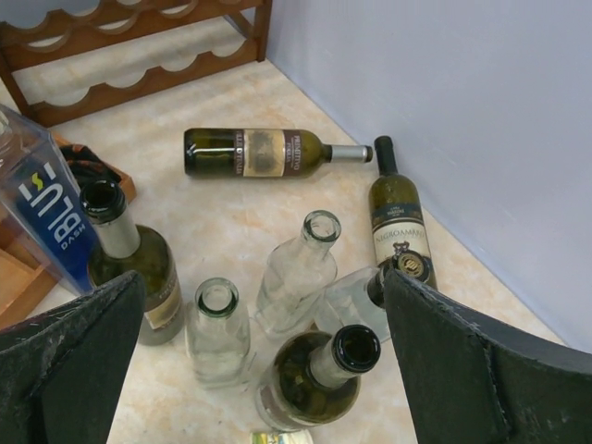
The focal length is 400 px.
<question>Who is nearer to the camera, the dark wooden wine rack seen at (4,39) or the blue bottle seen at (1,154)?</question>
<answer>Measured from the camera, the closer of the dark wooden wine rack seen at (4,39) and the blue bottle seen at (1,154) is the blue bottle.</answer>
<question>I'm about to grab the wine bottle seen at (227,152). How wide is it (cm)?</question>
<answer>The wine bottle seen at (227,152) measures 6.9 cm across.</answer>
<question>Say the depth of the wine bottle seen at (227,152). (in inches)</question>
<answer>In this image, the depth of the wine bottle seen at (227,152) is roughly 22.6 in.</answer>
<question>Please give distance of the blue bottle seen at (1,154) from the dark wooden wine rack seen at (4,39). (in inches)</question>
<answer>Between the blue bottle seen at (1,154) and the dark wooden wine rack seen at (4,39), the distance is 13.4 in.</answer>
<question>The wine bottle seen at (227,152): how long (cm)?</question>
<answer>The physical length of the wine bottle seen at (227,152) comes to roughly 29.1 cm.</answer>
